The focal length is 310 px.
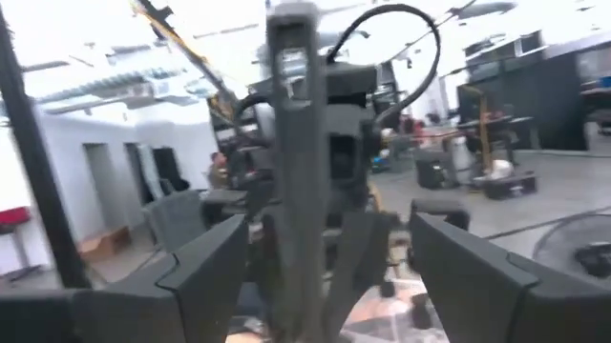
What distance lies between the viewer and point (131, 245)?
5134 mm

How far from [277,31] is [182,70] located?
17.310 feet

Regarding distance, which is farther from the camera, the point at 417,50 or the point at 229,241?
the point at 417,50

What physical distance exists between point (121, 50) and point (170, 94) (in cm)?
99.7

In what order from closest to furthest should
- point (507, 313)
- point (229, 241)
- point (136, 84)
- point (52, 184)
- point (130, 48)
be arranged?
point (507, 313) → point (229, 241) → point (52, 184) → point (130, 48) → point (136, 84)

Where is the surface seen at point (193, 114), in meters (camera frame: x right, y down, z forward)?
(-1.989, -1.062, 5.593)

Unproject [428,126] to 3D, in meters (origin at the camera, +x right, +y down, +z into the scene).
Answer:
(2.184, -0.822, 5.378)

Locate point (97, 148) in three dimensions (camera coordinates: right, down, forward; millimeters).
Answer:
(-3611, -443, 5398)

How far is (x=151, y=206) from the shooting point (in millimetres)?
1640

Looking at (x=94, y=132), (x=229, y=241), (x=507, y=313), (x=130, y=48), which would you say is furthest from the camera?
(x=94, y=132)

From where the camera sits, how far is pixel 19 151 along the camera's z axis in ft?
1.752

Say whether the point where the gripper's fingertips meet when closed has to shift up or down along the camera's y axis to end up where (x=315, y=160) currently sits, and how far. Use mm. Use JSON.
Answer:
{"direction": "up", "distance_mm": 23}

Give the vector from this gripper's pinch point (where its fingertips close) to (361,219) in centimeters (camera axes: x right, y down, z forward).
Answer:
(2.6, 1.0, 8.2)

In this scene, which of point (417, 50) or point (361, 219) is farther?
point (417, 50)

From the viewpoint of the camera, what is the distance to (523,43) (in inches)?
193.42

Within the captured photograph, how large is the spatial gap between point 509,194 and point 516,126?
132.0 cm

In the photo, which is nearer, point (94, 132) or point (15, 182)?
point (15, 182)

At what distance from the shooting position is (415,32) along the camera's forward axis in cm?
468.2

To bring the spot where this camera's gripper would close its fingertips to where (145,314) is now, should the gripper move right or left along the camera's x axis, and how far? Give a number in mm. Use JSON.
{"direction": "left", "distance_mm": 35}

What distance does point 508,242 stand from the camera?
2.753 m

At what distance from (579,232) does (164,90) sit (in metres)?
5.510

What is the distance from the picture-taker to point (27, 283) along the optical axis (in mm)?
4160

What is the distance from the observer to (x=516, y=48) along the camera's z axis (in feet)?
16.171

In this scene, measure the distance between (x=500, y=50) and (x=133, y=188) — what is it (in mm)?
6769

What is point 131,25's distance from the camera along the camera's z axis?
4.028 m

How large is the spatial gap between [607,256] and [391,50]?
3.910 metres

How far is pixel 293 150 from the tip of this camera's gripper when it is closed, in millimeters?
31
